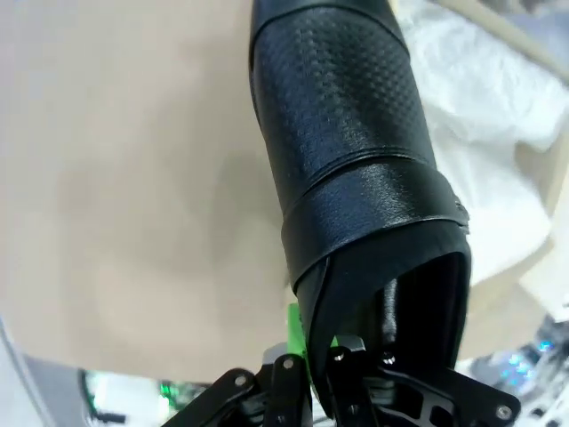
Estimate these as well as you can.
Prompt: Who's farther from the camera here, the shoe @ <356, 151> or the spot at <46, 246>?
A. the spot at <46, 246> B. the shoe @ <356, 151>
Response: A.

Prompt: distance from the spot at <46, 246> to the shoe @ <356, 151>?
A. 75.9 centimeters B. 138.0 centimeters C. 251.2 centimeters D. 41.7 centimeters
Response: D.

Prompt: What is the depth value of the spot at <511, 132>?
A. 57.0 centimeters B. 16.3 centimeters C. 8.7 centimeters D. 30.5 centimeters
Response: D.

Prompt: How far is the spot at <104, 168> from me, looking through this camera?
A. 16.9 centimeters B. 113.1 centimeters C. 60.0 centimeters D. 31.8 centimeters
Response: D.

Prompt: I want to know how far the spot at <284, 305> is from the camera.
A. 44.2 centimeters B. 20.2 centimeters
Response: A.

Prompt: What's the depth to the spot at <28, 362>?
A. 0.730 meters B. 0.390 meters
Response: B.

